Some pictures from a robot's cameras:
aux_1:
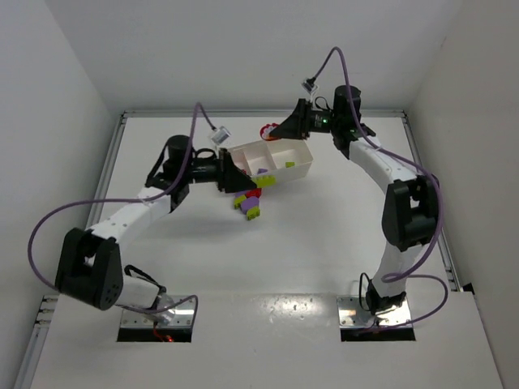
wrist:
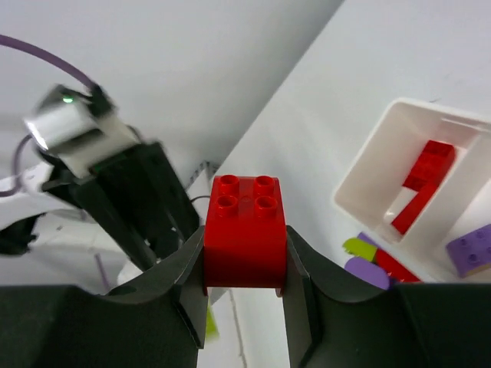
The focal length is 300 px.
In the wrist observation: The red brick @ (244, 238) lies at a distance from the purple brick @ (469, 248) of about 28.0 cm.
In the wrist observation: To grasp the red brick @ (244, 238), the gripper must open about 3.1 cm.
